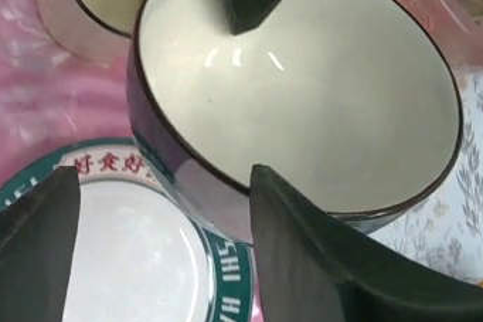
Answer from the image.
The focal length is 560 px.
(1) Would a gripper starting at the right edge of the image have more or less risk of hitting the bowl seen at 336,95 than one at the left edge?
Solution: more
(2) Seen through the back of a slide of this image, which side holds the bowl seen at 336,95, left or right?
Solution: left
